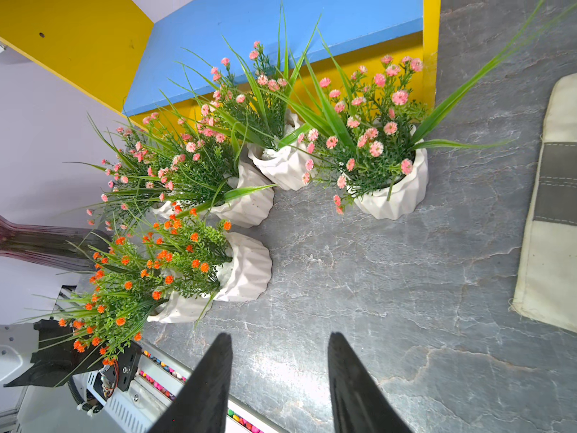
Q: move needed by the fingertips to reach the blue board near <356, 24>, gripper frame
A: Right: 71 mm, up: 131 mm, forward: 213 mm.
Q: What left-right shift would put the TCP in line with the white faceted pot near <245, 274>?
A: Left: 43 mm.
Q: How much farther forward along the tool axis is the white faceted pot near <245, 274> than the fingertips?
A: 182 mm.
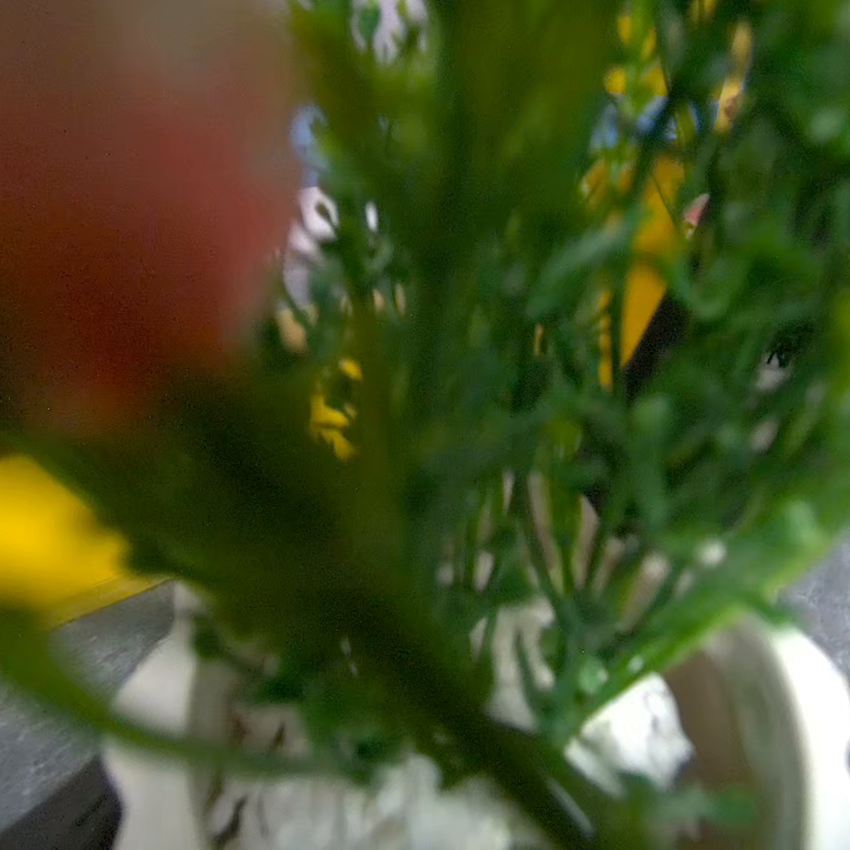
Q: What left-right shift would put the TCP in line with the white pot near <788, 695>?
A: Right: 47 mm.
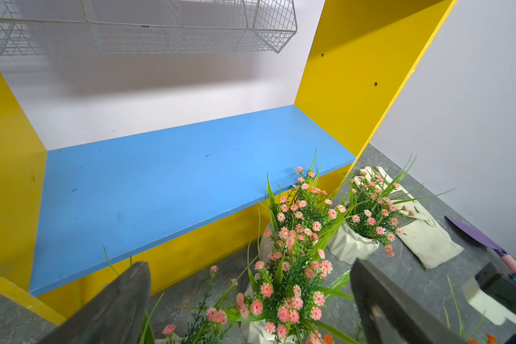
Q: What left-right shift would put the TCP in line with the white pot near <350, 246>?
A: Right: 188 mm.
